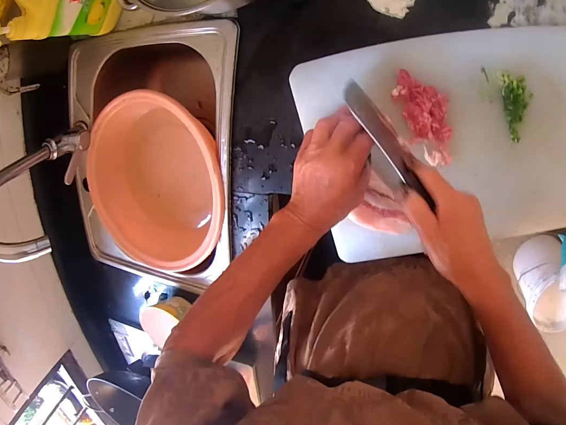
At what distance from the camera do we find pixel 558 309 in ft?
3.155

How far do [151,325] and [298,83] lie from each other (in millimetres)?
513

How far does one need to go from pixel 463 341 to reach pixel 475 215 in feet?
0.575

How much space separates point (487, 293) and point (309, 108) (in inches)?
12.01

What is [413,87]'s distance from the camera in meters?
0.354

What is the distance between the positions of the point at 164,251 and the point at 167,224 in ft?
0.284

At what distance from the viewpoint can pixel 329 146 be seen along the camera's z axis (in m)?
0.353

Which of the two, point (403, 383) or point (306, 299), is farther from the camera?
point (306, 299)

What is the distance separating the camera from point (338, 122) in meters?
0.357

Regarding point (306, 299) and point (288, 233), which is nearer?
point (288, 233)

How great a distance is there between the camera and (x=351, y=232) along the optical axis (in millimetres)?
466

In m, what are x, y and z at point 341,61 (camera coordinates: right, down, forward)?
(0.067, -0.193, 0.383)

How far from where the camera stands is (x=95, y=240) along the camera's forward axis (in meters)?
0.674

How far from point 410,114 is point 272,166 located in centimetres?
20.5

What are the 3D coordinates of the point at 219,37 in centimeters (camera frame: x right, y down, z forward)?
(-9.8, -24.5, 41.4)

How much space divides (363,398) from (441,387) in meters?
0.146

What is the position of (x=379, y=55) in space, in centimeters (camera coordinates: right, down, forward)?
(11.2, -19.7, 36.6)

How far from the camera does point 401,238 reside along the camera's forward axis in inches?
17.45

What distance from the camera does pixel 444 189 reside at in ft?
0.963

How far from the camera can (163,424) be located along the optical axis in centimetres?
23.6
